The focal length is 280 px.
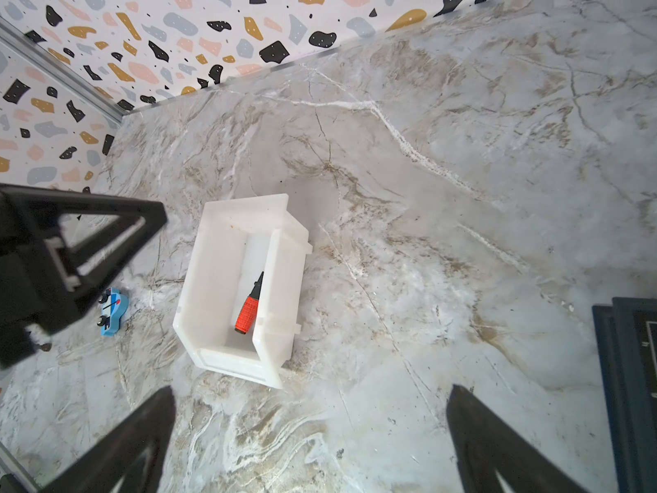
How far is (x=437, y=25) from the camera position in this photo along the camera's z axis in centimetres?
37.7

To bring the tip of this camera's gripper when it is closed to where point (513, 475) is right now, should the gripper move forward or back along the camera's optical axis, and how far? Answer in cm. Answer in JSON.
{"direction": "back", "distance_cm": 2.6}

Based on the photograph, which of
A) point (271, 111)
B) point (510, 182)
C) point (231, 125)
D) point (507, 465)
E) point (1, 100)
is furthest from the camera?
point (1, 100)

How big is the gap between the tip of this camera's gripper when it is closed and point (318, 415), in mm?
216

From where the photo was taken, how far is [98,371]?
0.432 metres

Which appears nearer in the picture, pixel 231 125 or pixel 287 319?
pixel 287 319

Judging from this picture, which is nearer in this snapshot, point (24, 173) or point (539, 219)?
point (539, 219)

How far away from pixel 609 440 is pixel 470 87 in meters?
0.324

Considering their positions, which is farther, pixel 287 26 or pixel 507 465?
pixel 287 26

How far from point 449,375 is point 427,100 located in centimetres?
29.1

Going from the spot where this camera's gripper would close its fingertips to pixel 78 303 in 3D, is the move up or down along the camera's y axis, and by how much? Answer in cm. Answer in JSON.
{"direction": "up", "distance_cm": 2.2}

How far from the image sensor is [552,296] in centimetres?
24.0

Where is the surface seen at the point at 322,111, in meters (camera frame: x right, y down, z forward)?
(-0.011, -0.189, 0.413)

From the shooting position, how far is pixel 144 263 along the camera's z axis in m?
0.471

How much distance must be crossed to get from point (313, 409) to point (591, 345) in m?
0.240

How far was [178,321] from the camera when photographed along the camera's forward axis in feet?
0.952

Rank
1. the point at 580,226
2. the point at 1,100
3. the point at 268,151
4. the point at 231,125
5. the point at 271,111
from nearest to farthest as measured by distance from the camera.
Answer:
the point at 580,226 → the point at 268,151 → the point at 271,111 → the point at 231,125 → the point at 1,100

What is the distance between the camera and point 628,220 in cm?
23.8

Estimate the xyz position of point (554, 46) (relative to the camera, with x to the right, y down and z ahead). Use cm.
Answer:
(23.7, -19.8, 30.6)

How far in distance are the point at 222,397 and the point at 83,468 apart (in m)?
0.308

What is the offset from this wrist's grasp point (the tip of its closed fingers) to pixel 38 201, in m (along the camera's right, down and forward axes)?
(-0.128, -0.069, 0.025)

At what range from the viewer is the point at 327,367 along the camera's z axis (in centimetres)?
29.2

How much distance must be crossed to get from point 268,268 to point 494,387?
0.707 feet

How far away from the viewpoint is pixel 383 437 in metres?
0.254

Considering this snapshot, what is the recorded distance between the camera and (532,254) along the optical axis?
255 mm

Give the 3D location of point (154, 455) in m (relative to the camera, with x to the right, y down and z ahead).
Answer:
(-0.052, 0.058, 0.080)

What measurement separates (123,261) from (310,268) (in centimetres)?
20.5
